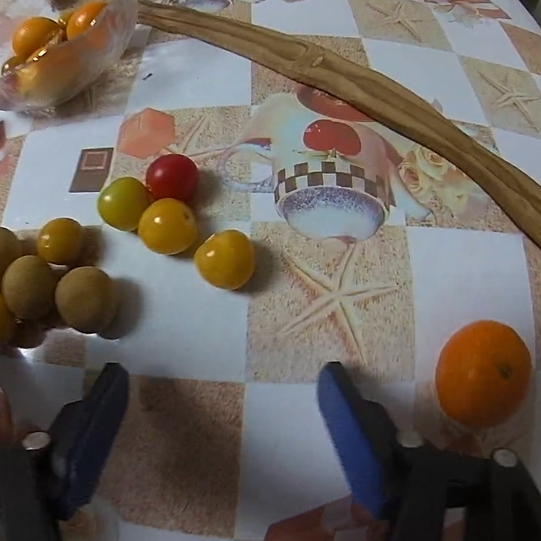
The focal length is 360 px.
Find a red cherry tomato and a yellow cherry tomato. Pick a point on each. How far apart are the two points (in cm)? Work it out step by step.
Red cherry tomato: pixel (171, 175), depth ≈ 13.3 cm
Yellow cherry tomato: pixel (167, 225), depth ≈ 12.8 cm
Offset in the image plane ≈ 2.1 cm
Depth offset = 13.3 − 12.8 = 0.5 cm
Total distance = √(offset in the image plane² + depth offset²) = √(2.1² + 0.5²) = 2.2 cm
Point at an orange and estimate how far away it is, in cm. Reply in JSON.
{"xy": [483, 365], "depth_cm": 8.9}
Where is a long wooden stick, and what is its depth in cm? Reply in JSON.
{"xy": [299, 59], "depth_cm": 15.3}
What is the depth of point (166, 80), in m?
0.171
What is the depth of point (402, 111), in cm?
13.6
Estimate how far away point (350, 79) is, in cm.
14.5
